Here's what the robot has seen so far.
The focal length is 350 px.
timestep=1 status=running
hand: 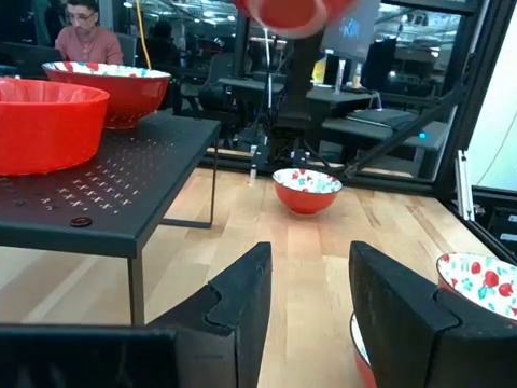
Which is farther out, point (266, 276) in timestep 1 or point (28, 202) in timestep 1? point (28, 202) in timestep 1
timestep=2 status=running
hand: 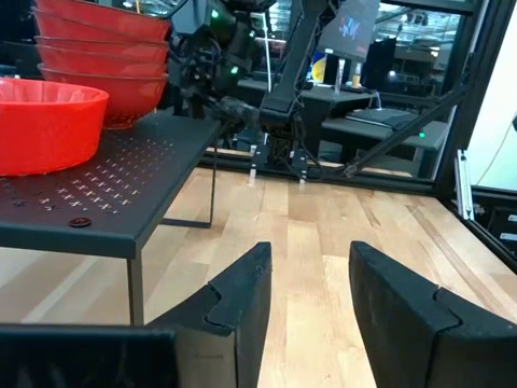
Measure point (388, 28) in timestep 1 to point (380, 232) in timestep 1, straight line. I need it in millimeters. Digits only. 2131
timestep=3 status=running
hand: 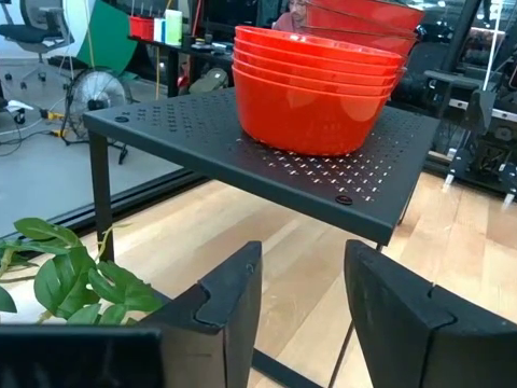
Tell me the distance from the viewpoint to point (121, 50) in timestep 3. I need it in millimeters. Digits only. 3257
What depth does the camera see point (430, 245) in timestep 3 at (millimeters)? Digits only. 455
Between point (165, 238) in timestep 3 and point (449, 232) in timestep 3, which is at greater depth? point (449, 232) in timestep 3
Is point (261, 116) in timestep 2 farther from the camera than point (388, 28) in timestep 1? No
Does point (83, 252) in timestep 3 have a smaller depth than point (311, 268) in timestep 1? Yes
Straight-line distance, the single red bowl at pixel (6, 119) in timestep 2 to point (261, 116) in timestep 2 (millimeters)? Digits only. 521
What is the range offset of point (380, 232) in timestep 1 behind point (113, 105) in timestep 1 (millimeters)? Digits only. 206
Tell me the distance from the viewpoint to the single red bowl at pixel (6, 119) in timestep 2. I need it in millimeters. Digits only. 194
